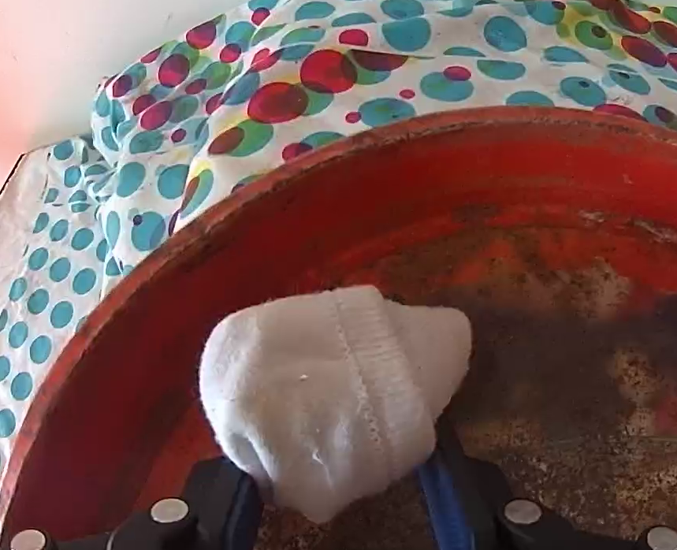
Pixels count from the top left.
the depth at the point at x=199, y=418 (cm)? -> 14.0 cm.
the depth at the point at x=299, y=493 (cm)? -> 8.9 cm.
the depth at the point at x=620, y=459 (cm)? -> 11.9 cm.
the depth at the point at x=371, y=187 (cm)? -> 14.7 cm.
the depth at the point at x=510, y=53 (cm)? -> 21.7 cm.
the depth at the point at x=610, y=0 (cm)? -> 23.3 cm.
